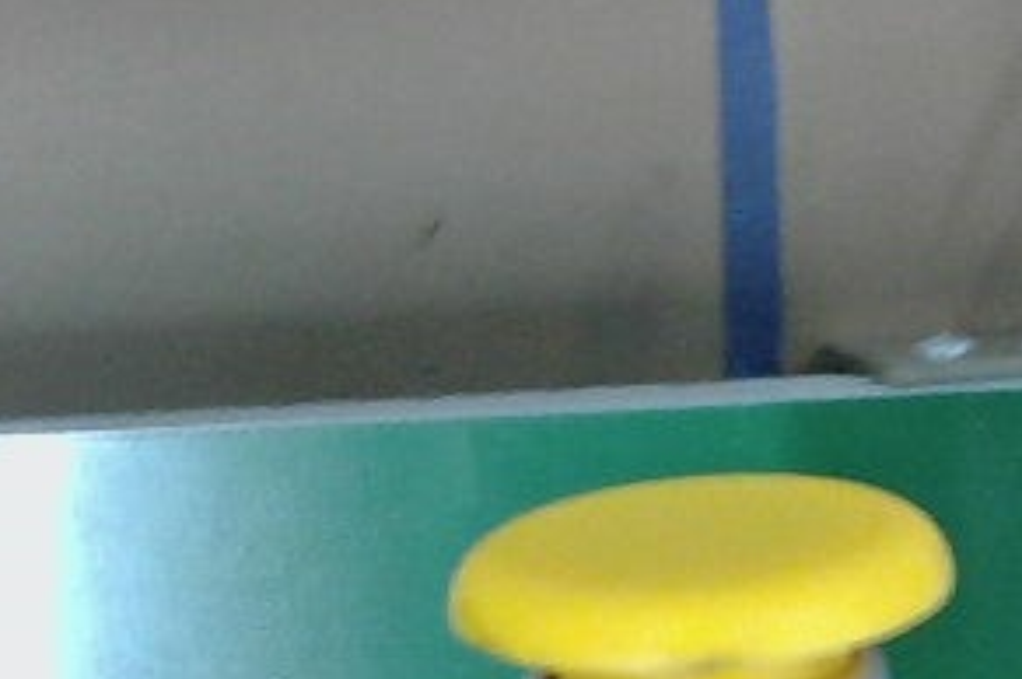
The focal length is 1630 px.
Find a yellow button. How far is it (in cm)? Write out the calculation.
Position in the image: (666, 600)
Opposite edges: (454, 626), (948, 571)
Span in pixels = √((948 - 454)² + (626 - 571)²) = 497 px
Real span ≈ 4.1 cm
Distance = focal length · real span / span in pixels = 1630 · 4.1 / 497 = 13.4 cm
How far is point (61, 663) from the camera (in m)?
0.223
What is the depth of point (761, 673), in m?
0.127
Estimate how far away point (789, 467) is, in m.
0.213
